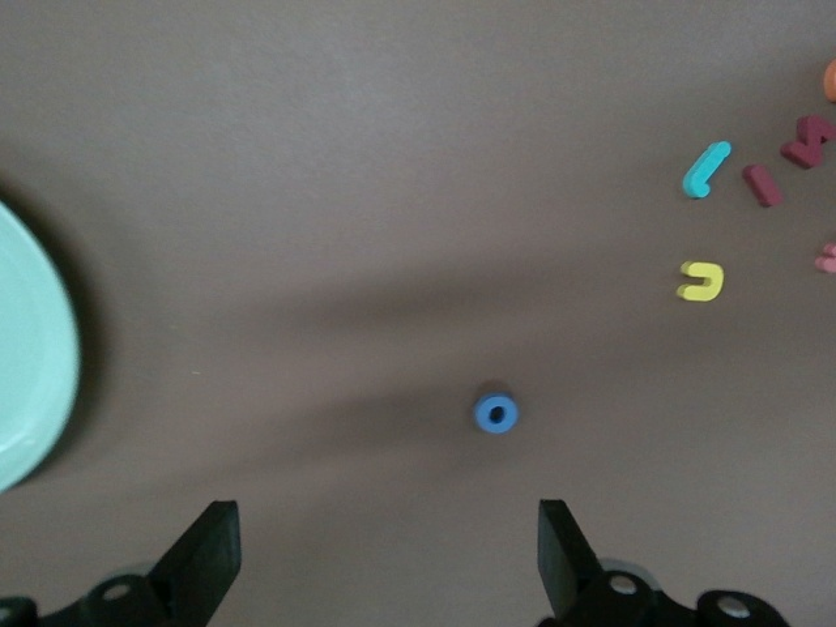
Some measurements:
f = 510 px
the green plate at 39,333 offset above or below gripper aim (wrist camera) ... Up 1.8 inches
the green plate at 39,333 forward separation from fingertips along the approach axis ... 4.1 inches
left or right from the fingertips to the green plate at 39,333 ... Left
